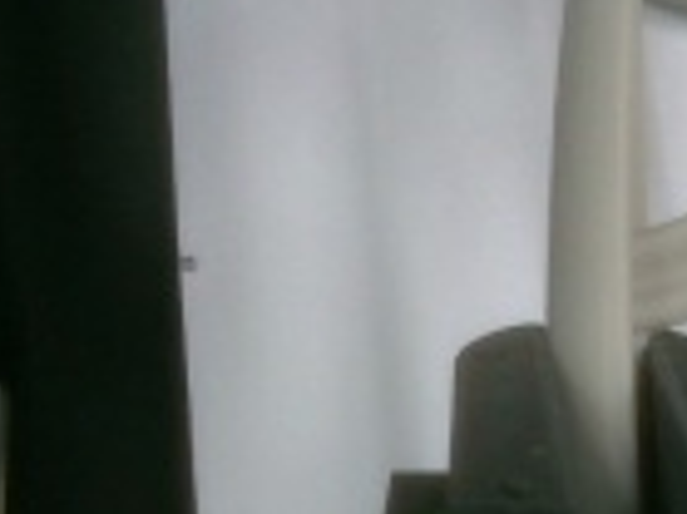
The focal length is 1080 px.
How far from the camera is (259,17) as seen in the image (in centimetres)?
23.4

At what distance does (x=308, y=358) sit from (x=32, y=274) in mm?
95

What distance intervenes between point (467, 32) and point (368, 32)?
2.1cm

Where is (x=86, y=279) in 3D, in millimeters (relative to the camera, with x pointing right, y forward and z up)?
(-60, 267, -6)

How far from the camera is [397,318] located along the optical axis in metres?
0.207

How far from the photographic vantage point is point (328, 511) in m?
0.196

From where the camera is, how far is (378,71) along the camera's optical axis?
0.226 metres

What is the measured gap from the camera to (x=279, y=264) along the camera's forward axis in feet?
0.703

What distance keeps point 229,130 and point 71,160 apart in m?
0.072

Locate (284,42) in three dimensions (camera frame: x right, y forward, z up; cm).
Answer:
(-1.1, 23.1, 4.4)

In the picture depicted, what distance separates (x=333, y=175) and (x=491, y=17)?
0.156 ft

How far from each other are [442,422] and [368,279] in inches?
1.26

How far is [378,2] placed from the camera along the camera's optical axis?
23.1cm

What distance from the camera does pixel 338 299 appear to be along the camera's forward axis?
0.210 metres

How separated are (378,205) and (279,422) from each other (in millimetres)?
47

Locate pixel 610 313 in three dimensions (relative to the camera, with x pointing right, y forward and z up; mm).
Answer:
(22, 86, -5)

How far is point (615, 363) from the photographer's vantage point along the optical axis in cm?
8.5

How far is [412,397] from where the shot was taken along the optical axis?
201 mm
